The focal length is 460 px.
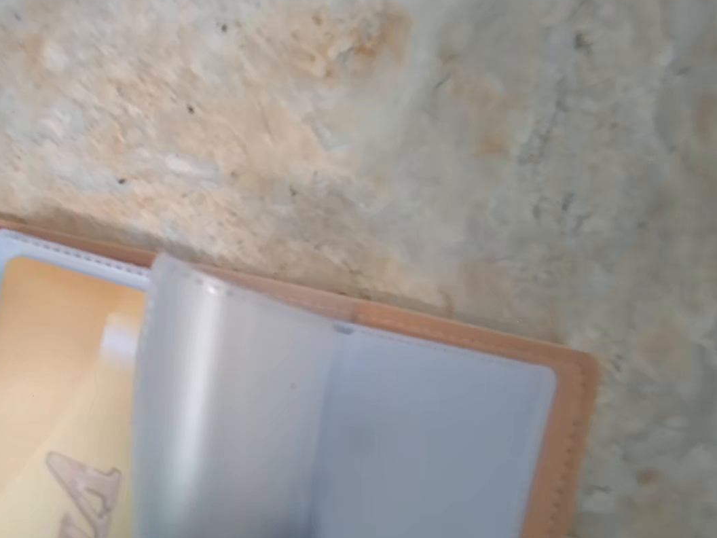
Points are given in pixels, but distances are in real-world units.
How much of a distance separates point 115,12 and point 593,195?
116 millimetres

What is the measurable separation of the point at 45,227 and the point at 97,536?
6.4 cm

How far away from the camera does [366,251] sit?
0.112 m

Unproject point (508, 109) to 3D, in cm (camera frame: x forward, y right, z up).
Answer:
(12.2, 3.1, 3.3)

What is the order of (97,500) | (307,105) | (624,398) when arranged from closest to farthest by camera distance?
1. (97,500)
2. (307,105)
3. (624,398)

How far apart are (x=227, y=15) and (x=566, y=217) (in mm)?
89

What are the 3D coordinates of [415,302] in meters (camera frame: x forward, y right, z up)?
(0.115, 0.012, -0.008)

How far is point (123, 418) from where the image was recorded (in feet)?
0.275

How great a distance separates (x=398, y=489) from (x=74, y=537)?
0.238 ft

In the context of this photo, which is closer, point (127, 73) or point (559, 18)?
point (127, 73)

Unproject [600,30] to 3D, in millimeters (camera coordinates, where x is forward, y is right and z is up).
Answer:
(129, 51, 49)

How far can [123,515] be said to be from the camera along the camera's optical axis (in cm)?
8.3

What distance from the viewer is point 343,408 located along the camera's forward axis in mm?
104

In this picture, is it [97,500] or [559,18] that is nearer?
[97,500]

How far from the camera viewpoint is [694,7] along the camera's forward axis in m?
0.136

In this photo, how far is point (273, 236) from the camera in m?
0.105

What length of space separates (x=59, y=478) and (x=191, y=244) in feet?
0.180

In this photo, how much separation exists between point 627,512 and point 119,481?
4.83 inches

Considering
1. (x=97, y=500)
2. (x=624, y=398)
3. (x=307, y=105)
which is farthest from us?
(x=624, y=398)

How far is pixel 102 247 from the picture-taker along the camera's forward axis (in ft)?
0.301

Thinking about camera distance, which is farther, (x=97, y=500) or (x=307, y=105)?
(x=307, y=105)

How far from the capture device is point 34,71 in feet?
0.289

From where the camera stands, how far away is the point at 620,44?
0.131 meters
